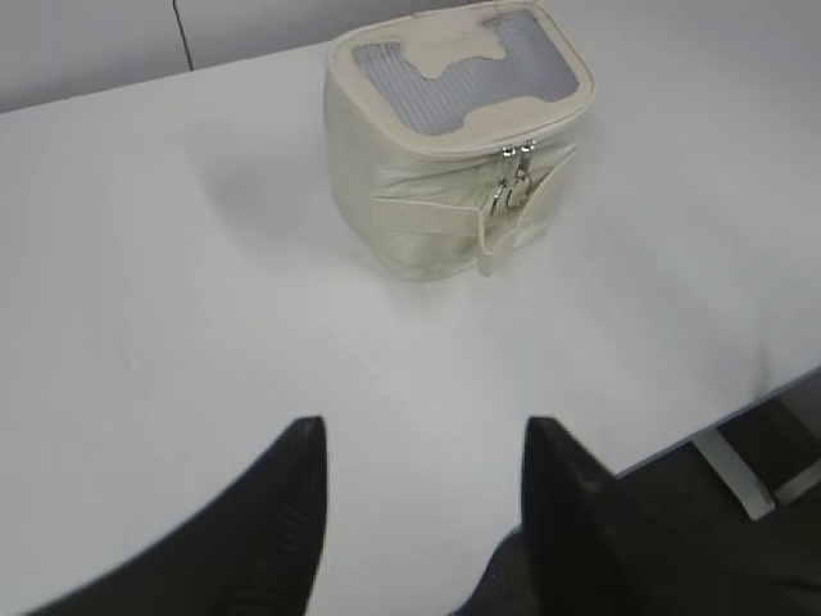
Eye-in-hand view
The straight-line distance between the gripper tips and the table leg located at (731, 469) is 368 mm.
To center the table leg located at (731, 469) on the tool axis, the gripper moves 204 mm right and 183 mm down.
